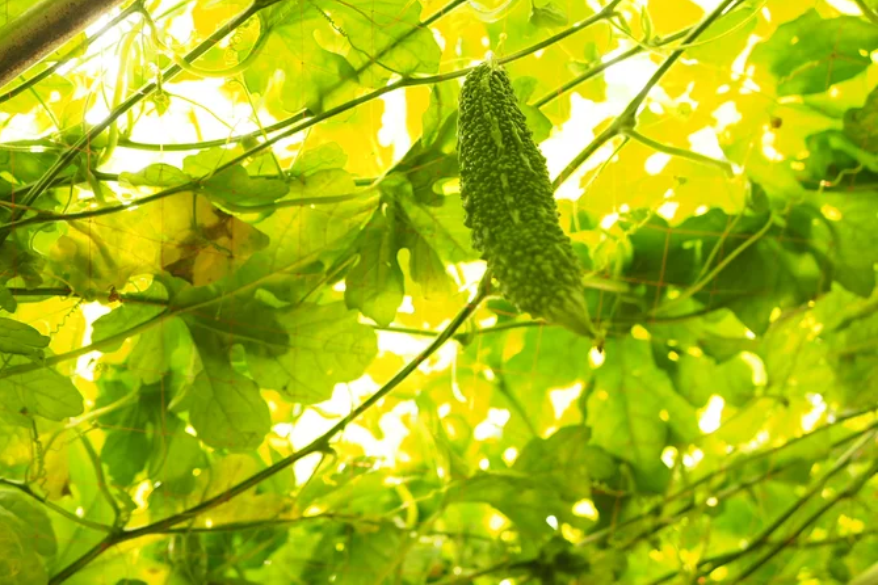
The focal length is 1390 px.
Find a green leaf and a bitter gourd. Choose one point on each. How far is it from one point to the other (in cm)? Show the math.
Green leaf: pixel (638, 411), depth ≈ 125.7 cm
Bitter gourd: pixel (516, 205), depth ≈ 82.6 cm
Difference in the image plane ≈ 24.9 cm
Depth difference = 125.7 − 82.6 = 43.1 cm
Straight-line distance = √(difference in the image plane² + depth difference²) = √(24.9² + 43.1²) = 49.8 cm
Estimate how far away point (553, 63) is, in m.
1.15
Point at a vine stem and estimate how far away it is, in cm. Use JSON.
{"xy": [374, 93], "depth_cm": 101.3}
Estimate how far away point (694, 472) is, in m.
1.32
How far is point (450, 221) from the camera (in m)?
1.07
